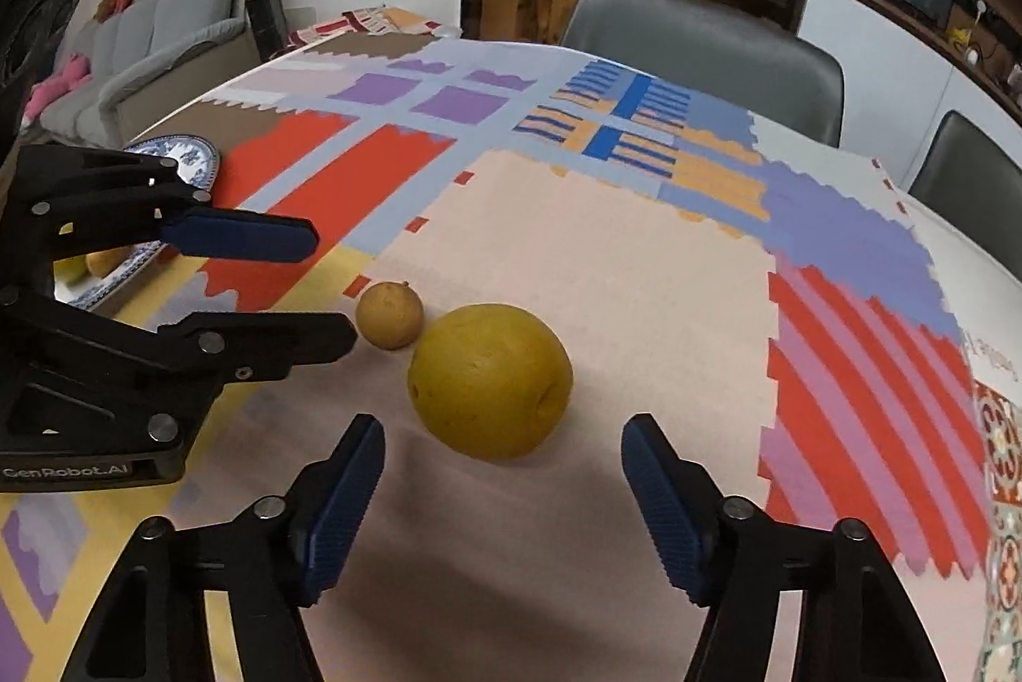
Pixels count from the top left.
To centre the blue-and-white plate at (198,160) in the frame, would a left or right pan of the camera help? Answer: Left.
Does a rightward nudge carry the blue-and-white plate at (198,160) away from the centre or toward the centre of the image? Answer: Toward the centre.
